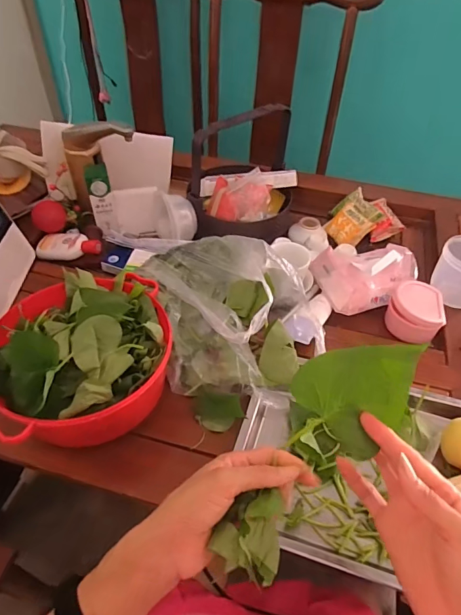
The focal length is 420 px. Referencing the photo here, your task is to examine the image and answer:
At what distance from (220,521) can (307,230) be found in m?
0.624

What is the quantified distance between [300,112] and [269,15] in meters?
0.273

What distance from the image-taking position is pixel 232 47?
1.498m

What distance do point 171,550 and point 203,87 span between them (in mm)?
1431

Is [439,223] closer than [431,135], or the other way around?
[439,223]

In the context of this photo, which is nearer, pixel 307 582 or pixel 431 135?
pixel 307 582

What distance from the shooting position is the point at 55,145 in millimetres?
809

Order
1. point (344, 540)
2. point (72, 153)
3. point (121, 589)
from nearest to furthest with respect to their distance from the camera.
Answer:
point (121, 589) < point (344, 540) < point (72, 153)

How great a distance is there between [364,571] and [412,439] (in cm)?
16.3

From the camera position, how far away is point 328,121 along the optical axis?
132.0 centimetres

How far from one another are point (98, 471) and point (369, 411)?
326 millimetres

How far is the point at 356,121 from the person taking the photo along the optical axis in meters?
1.591

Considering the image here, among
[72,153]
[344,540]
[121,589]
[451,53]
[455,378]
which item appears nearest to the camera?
[121,589]

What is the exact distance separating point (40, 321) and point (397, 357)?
0.389 metres

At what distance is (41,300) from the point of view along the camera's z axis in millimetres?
547

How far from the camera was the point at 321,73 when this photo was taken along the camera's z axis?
126.2 cm

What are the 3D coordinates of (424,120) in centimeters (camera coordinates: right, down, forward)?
(69.3, -66.8, 150.0)

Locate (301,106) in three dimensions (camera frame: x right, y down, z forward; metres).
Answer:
(0.223, -0.633, 1.326)

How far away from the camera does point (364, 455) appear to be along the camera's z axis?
1.106 feet

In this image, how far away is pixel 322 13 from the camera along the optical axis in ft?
3.830

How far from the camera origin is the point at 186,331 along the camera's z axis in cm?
60.1

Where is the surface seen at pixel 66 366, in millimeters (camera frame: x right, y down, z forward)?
(-187, 68, 476)

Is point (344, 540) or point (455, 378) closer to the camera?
point (344, 540)
